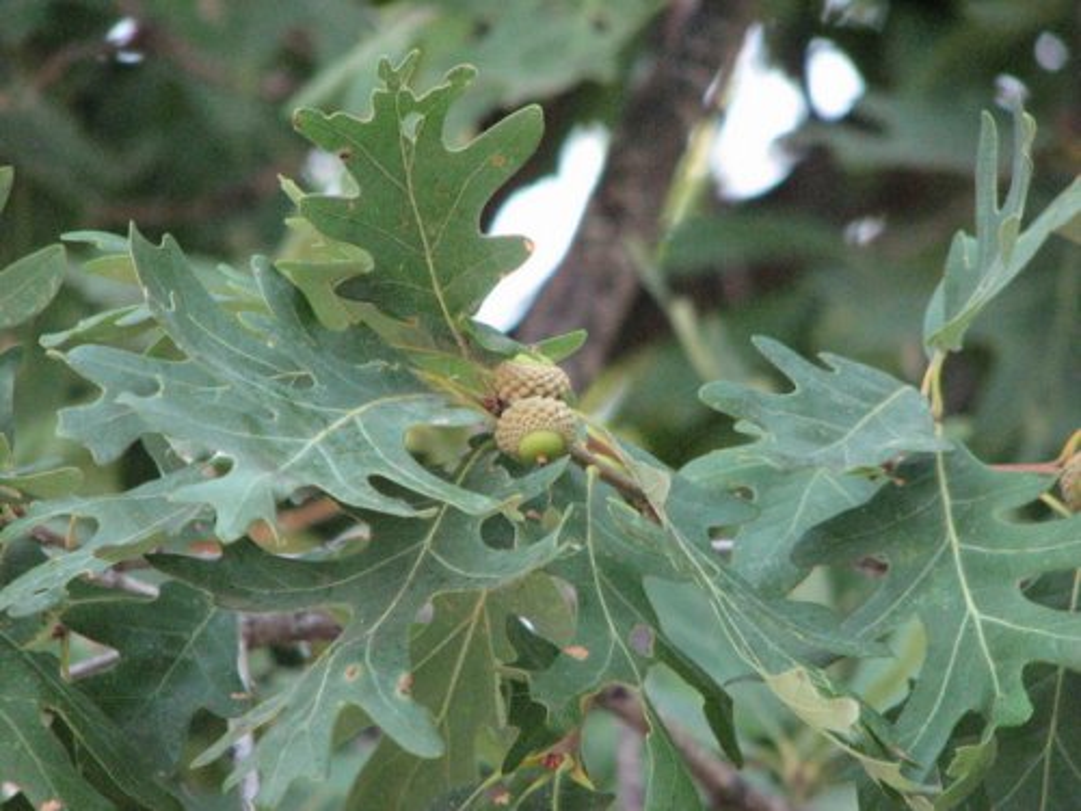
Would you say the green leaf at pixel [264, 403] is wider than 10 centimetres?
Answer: Nope
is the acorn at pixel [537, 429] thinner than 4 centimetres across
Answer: Yep
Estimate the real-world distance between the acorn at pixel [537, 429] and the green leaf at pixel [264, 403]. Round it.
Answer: Around 6 centimetres
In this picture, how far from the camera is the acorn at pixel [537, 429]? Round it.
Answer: Around 69 centimetres
